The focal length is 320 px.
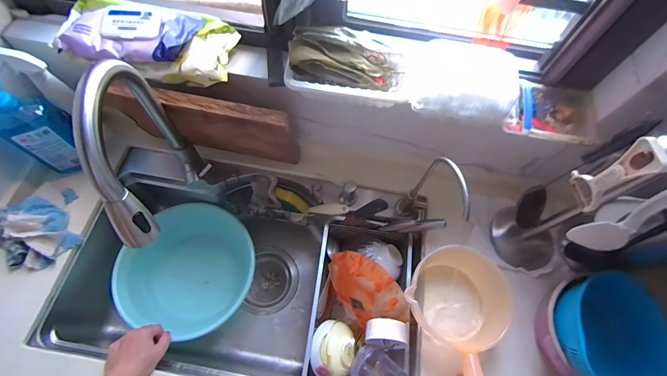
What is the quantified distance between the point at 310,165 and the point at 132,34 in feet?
1.472

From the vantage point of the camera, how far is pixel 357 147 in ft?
2.685

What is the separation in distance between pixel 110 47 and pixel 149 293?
0.589 m

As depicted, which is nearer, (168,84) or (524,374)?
(168,84)

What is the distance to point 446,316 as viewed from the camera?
0.675 meters

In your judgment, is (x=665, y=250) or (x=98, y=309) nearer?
(x=665, y=250)

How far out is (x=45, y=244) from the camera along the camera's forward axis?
67.8cm

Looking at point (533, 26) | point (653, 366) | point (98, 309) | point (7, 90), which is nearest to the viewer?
point (653, 366)

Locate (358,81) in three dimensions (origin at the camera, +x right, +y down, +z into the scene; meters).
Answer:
(0.044, -0.183, 0.551)

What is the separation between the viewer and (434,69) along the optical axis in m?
0.577

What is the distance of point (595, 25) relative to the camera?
0.494 m

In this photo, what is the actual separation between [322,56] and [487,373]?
73.2 centimetres

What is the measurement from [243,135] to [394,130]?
0.359 meters

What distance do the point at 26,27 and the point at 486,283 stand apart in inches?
42.05

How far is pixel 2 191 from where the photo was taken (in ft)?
2.252

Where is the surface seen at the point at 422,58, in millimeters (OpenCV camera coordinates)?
(162, -236, 582)

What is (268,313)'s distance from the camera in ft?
2.857

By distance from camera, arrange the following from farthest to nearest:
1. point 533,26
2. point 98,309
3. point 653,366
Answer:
point 533,26 > point 98,309 > point 653,366

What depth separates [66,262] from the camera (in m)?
0.703

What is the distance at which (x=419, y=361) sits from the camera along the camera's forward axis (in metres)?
0.655

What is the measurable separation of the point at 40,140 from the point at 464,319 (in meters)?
0.945

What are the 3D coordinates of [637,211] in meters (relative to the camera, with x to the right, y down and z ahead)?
(0.421, 0.032, 0.447)

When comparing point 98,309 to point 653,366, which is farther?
point 98,309
